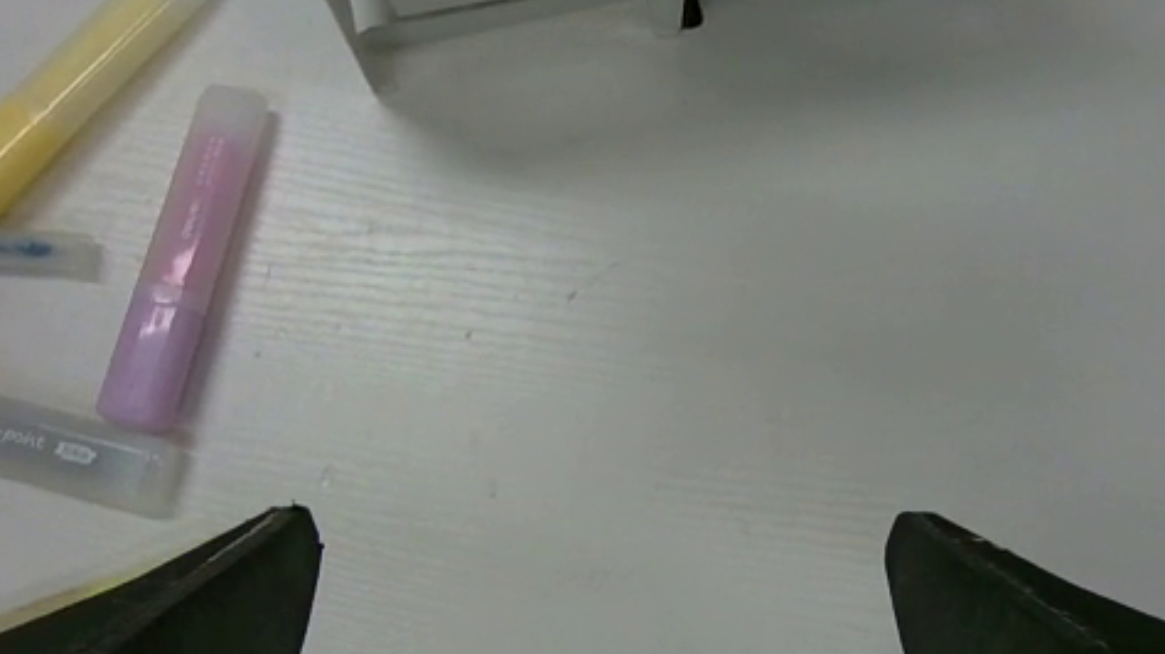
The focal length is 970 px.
Not the length, the width: how wide is the pink marker, in cm? Answer in JSON.
Answer:
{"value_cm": 2.3}
Tell me the distance from the camera to the blue pen at (40, 254). Report lengths in cm. Answer in JSON.
Answer:
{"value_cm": 32.1}
So how long's the pink marker, in cm? Answer in JSON.
Answer:
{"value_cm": 11.6}
